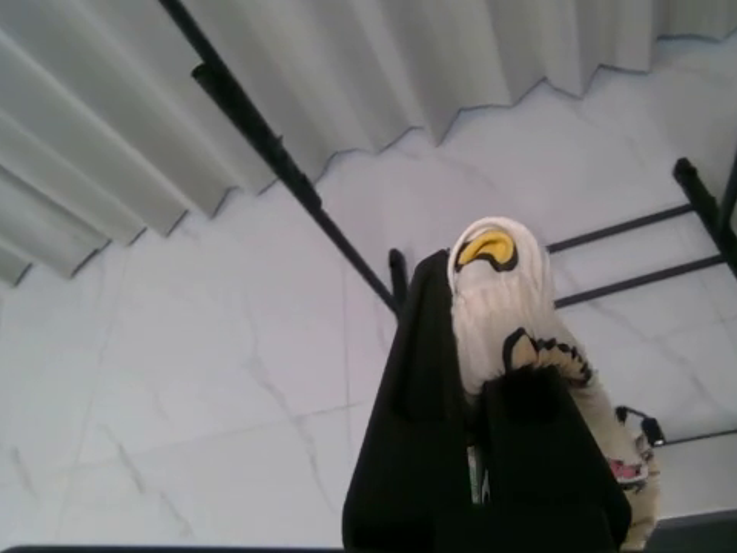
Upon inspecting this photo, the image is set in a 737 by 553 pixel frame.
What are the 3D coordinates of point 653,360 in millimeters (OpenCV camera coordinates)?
(556, 164, 914)

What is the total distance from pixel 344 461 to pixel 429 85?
0.971 metres

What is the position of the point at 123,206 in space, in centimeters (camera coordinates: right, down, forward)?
(-75.1, -21.5, 159.5)

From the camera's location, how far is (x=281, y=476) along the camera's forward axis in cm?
109.5

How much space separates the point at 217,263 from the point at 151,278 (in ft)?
0.812

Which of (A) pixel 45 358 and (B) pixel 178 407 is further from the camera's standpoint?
(A) pixel 45 358

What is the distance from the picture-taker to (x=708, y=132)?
111.3cm

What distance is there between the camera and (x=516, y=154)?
4.287 ft

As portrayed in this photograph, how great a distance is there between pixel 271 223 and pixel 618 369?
1047 millimetres

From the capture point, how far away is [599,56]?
1269 millimetres

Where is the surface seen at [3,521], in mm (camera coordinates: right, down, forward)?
(-928, 628, 1336)

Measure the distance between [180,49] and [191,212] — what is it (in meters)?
0.583

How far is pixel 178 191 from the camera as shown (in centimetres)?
156.1

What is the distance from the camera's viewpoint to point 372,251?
133.2 centimetres

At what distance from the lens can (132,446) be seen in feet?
4.266

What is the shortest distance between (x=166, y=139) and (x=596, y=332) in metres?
1.264

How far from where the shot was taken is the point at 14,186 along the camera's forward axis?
5.099ft

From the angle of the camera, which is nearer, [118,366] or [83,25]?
[83,25]

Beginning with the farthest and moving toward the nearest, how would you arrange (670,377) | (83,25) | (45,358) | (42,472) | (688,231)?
1. (45,358)
2. (42,472)
3. (83,25)
4. (688,231)
5. (670,377)

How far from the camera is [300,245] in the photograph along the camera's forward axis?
4.741 feet

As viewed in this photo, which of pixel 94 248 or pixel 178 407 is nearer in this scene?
pixel 178 407

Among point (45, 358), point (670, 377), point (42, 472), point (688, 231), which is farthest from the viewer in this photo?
point (45, 358)

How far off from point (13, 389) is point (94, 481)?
0.528 metres
